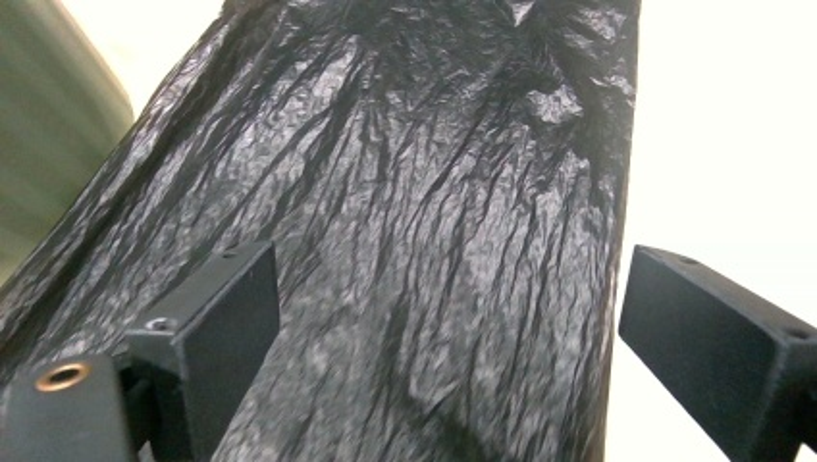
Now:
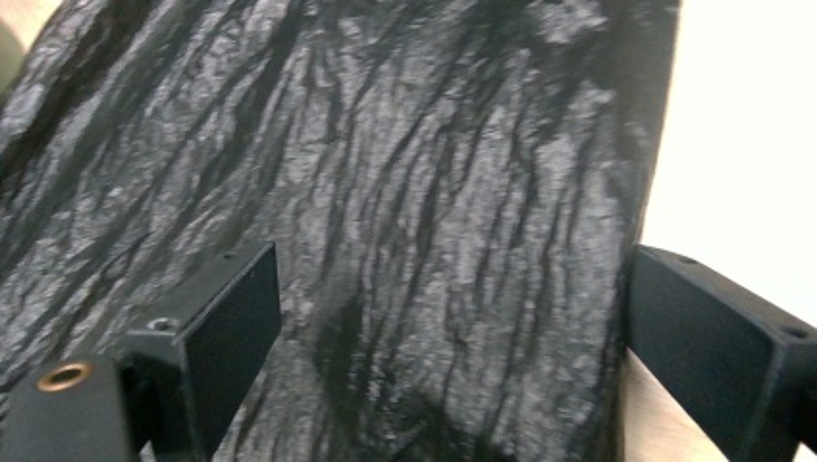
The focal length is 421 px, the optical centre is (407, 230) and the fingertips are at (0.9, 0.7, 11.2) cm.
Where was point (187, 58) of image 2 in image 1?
[267, 113]
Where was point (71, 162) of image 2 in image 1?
[172, 188]
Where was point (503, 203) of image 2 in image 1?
[512, 233]
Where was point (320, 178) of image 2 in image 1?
[374, 207]
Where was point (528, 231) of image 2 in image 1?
[531, 252]
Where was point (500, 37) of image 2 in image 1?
[507, 113]
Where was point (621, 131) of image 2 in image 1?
[593, 188]
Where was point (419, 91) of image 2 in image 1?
[446, 148]
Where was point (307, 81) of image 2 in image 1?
[363, 137]
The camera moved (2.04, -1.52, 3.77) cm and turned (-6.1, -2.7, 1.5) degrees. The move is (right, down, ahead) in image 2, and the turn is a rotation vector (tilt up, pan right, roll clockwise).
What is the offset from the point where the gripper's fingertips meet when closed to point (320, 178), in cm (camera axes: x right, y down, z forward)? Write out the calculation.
Same point in image 1: (374, 207)
Lens distortion: small
With the camera's turn undone = (374, 207) rotated by (6.1, 2.7, -1.5) degrees = (392, 162)
Shift in x = 392 − 320 = 72 px
Pixels from centre = 392 − 407 = -15 px
Depth = (focal length × move right − pixels from centre × move ahead) ÷ shift = (421 × 2.04 − (-15) × 3.77) ÷ 72 = (858.84 − (-56.55)) ÷ 72 = 915.39 ÷ 72 = 12.7 cm
Right of the camera = (x − centre x) × depth ÷ focal length = (320 − 407) × 12.7 ÷ 421 = -2.6 cm
Down from the camera = (y − centre y) × depth ÷ focal length = (178 − 230) × 12.7 ÷ 421 = -1.6 cm
Offset = (right, down, depth) − fingertips = (-2.6, -1.6, 12.7) − (0.9, 0.7, 11.2) = (-3.5, -2.3, 1.5) cm
Would the fingertips close on that exact spot? no
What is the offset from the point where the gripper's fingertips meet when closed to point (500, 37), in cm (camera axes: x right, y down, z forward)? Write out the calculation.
Same point in image 1: (507, 113)
Lens distortion: small
With the camera's turn undone = (507, 113) rotated by (6.1, 2.7, -1.5) degrees = (528, 58)
Shift in x = 528 − 500 = 28 px
Pixels from centre = 528 − 407 = 121 px
Depth = (focal length × move right − pixels from centre × move ahead) ÷ shift = (421 × 2.04 − 121 × 3.77) ÷ 28 = (858.84 − 456.17) ÷ 28 = 402.67 ÷ 28 = 14.4 cm
Right of the camera = (x − centre x) × depth ÷ focal length = (500 − 407) × 14.4 ÷ 421 = 3.2 cm
Down from the camera = (y − centre y) × depth ÷ focal length = (37 − 230) × 14.4 ÷ 421 = -6.6 cm
Offset = (right, down, depth) − fingertips = (3.2, -6.6, 14.4) − (0.9, 0.7, 11.2) = (2.3, -7.3, 3.2) cm
Would the fingertips close on that exact spot? no
